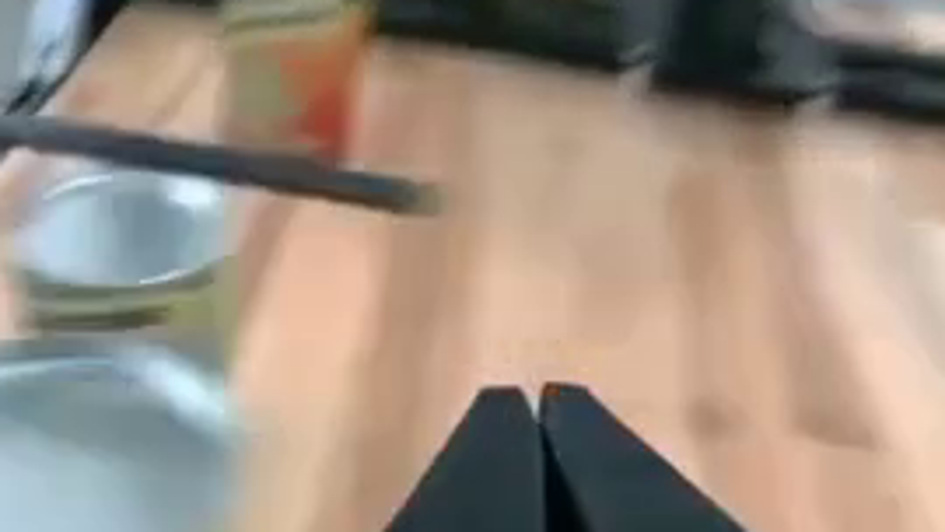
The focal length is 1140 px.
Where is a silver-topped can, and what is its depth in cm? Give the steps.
Position in the image: (117, 257)
Endpoints: (7, 244), (221, 275)
Size in the image = sqrt((221 - 7)^2 + (275 - 244)^2) = 216 px
Physical size ≈ 6.4 cm
Distance from the camera = focal length * physical size / size in the image = 1140 * 6.4 / 216 = 33.8 cm
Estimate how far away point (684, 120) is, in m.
0.651
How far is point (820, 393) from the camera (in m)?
0.469
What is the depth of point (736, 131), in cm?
64.6
